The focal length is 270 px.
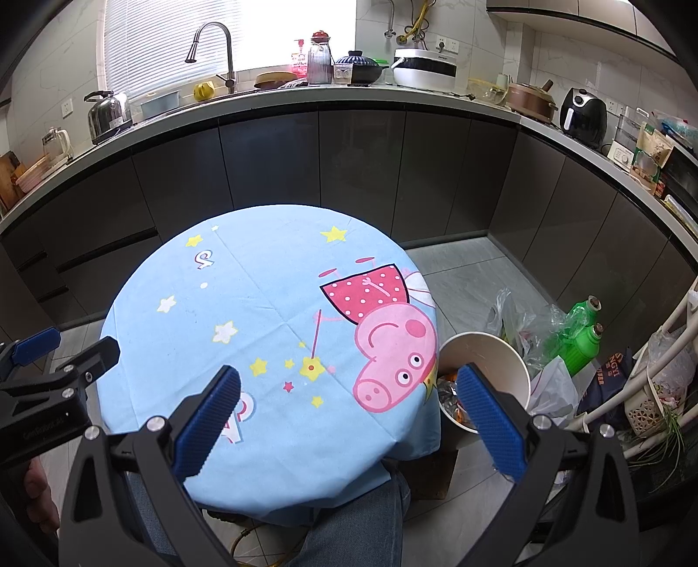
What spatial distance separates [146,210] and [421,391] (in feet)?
3.424

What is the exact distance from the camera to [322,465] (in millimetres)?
225

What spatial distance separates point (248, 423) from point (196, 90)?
52.54 inches

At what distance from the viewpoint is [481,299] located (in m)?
1.142

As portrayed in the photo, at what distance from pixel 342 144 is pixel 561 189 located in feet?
3.253

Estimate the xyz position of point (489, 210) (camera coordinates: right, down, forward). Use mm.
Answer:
(792, -460, 1340)

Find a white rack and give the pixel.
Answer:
[638,381]

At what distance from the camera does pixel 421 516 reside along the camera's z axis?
556 mm

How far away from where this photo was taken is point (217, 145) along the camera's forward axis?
713 mm

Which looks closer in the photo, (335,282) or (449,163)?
(335,282)

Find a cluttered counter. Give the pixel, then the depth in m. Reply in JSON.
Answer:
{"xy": [349, 93], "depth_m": 0.728}

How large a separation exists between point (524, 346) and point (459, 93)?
1.337 meters

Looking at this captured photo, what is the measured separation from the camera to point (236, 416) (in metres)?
0.255

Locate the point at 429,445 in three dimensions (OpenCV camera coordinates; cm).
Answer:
(11.6, 22.8, 33.7)

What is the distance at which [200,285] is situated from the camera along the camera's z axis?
39.1 cm

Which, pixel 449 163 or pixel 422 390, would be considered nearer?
pixel 422 390

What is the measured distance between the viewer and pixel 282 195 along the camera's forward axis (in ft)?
3.072

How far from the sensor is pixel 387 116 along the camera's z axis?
82.7 centimetres

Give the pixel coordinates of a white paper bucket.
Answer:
(488, 371)

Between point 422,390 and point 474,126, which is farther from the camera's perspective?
point 474,126
